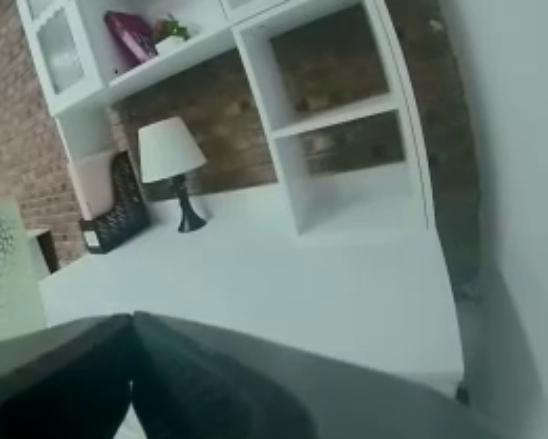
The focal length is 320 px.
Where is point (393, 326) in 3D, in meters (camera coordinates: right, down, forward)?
(0.168, 0.145, 0.465)

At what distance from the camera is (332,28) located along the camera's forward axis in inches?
32.71

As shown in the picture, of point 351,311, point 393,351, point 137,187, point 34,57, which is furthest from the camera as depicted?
point 137,187

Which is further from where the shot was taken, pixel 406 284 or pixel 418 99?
pixel 418 99

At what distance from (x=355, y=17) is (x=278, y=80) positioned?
0.955 feet

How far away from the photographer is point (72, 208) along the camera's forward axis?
1.425 m

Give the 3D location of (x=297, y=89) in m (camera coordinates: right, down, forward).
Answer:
(0.084, -0.374, 0.925)

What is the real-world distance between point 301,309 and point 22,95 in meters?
1.705

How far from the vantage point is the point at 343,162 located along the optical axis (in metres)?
0.975

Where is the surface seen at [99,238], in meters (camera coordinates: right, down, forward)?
(-0.542, 0.078, 0.916)

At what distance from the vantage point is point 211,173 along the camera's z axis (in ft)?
3.647

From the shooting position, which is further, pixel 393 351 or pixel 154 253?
pixel 154 253

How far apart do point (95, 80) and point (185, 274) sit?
58.6 cm

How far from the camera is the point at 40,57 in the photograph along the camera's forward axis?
745 millimetres

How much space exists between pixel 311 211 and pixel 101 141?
2.537 ft

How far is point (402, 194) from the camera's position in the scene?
2.779 feet

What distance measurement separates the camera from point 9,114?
1.306 m

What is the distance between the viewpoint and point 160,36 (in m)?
0.786

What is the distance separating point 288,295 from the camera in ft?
1.932

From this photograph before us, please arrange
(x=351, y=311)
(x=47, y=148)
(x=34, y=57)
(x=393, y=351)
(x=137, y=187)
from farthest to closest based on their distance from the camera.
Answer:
(x=47, y=148) > (x=137, y=187) > (x=34, y=57) > (x=351, y=311) > (x=393, y=351)

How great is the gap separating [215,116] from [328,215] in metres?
0.491

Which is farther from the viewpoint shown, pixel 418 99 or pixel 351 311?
pixel 418 99

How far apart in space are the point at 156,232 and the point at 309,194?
1.720 feet
